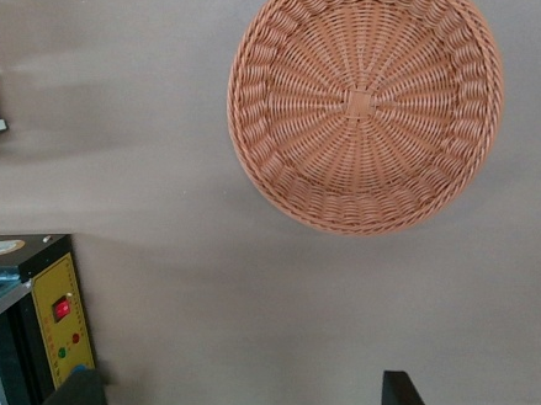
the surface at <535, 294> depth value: 60.5 cm
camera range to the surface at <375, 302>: 63.6 cm
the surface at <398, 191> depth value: 57.2 cm
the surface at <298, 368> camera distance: 67.9 cm
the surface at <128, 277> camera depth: 67.3 cm
